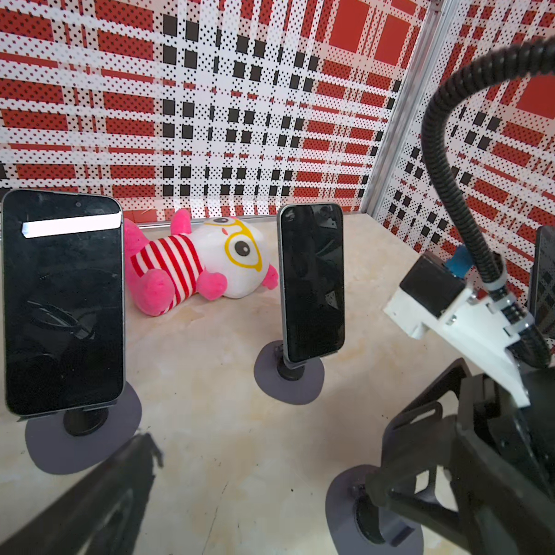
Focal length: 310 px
so is the plush toy at pixel column 207, row 261 more than 260 millimetres from the fingertips in a straight line or what? yep
How should the gripper move laterally to back off from the plain phone at pixel column 309, row 224: to the right or to the left? left
If the plush toy at pixel column 207, row 261 were picked up and set down at the stand at pixel column 293, row 384, which way would it have moved across the image: left or right? right
To place the plain phone at pixel column 309, row 224 at the stand at pixel column 293, row 384, would a person move it down or up in the picture? down
